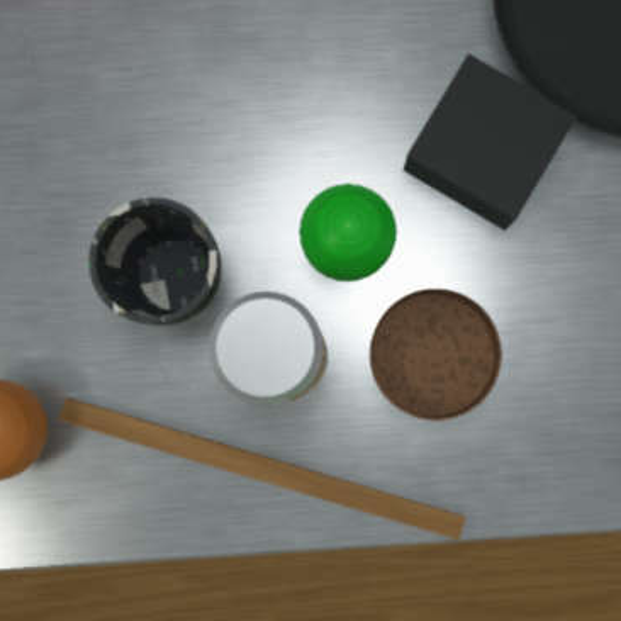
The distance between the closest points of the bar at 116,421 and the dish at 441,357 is 4.7 cm.
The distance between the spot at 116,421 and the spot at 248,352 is 15.7 cm.
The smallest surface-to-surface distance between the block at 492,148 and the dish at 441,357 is 4.9 cm.
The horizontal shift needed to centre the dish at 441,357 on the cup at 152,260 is 16.1 cm.
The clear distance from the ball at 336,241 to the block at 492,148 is 2.6 cm.
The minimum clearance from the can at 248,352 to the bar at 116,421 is 3.2 cm.
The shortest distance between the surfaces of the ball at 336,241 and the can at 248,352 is 2.5 cm.
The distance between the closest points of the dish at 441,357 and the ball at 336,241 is 1.9 cm.
